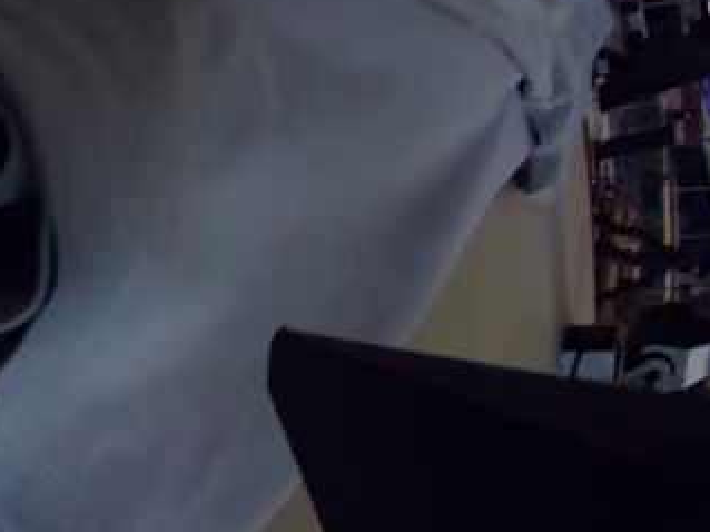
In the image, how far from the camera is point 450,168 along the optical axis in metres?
0.32

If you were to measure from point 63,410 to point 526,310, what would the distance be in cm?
48.6

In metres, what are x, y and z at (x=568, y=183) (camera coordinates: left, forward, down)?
(-0.233, 0.798, -0.077)

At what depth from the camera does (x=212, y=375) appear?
0.17 meters

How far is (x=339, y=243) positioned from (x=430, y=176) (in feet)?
0.26

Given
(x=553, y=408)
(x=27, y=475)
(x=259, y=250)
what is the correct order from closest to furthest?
1. (x=553, y=408)
2. (x=27, y=475)
3. (x=259, y=250)

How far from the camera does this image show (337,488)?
93 mm

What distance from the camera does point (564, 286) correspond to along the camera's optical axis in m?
0.77

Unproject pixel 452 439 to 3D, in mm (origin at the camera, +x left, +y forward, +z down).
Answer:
(-10, 74, 17)

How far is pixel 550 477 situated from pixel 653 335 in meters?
0.71

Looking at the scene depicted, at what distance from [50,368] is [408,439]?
72 millimetres

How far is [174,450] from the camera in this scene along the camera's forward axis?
0.531 feet

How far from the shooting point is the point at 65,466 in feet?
0.45

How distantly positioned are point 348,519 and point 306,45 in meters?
0.15

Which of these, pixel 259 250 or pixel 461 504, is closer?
pixel 461 504

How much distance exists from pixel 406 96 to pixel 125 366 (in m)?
0.16

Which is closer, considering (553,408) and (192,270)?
(553,408)

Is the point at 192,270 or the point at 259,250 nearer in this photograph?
the point at 192,270

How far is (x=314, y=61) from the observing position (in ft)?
0.69

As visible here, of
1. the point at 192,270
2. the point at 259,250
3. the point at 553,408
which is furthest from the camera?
the point at 259,250

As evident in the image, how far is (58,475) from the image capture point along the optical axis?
0.454ft

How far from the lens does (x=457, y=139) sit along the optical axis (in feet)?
1.05

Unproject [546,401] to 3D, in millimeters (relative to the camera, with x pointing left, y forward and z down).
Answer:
(-19, 71, 13)
